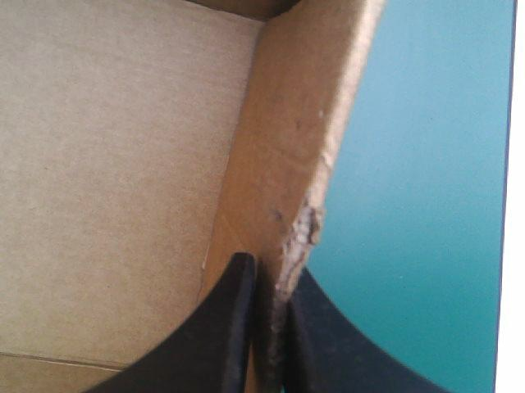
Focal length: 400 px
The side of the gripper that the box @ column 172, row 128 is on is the left.
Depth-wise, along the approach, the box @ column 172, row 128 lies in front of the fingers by 8.1cm.
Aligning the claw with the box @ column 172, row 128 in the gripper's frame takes 4.3cm left and 2.8cm up.
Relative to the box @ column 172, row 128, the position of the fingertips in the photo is lower.
